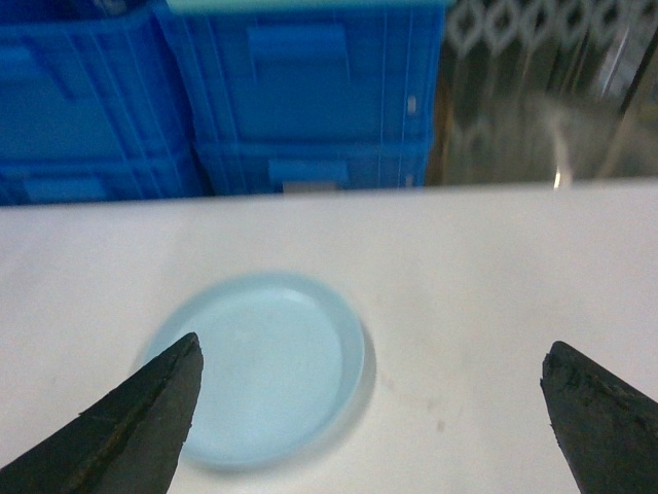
* **camera-to-pixel (79,395) distance:** 0.338 m
* **camera-nearest of pixel (356,124) and pixel (287,310):** pixel (287,310)
* **pixel (287,310) distance from pixel (449,437):** 0.179 m
* **range to pixel (586,361):** 0.088 m
* **camera distance difference pixel (389,305) vs pixel (449,437):** 0.094 m
* **distance camera to pixel (153,265):** 0.454 m
